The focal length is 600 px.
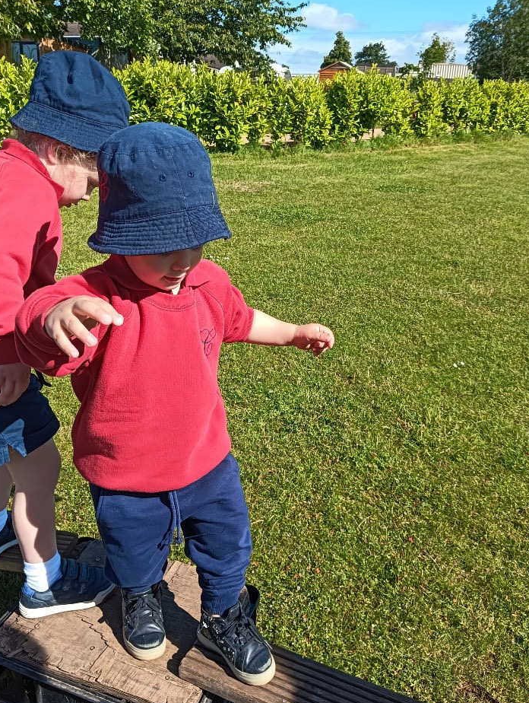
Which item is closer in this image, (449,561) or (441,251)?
(449,561)

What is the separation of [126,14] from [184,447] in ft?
78.2

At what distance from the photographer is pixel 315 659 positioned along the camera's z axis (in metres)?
2.34

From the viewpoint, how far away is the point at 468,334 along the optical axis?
16.3 feet

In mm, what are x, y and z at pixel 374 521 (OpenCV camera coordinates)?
(551, 852, 2986)

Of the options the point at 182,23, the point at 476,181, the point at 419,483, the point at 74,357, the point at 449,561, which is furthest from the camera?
the point at 182,23

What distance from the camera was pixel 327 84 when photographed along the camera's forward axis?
14867 mm

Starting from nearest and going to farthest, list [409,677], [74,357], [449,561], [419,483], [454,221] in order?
[74,357] < [409,677] < [449,561] < [419,483] < [454,221]

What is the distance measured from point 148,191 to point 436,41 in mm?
65391

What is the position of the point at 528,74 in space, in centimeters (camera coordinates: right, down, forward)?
(1826, -1915, 4174)

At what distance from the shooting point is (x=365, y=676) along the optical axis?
2.24m

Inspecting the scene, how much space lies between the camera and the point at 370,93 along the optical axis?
47.7 ft

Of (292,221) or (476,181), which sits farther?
(476,181)

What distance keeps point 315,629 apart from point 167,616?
27.1 inches

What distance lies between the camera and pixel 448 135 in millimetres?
16952

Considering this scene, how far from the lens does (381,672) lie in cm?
225

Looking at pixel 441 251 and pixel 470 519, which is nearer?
pixel 470 519

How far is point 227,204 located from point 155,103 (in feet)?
15.6

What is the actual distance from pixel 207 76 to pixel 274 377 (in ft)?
33.9

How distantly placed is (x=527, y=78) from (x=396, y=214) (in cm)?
4035

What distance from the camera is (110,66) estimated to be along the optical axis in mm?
25730

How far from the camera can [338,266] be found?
6487mm

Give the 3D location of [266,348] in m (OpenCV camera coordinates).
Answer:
(0.01, -0.02, 4.72)
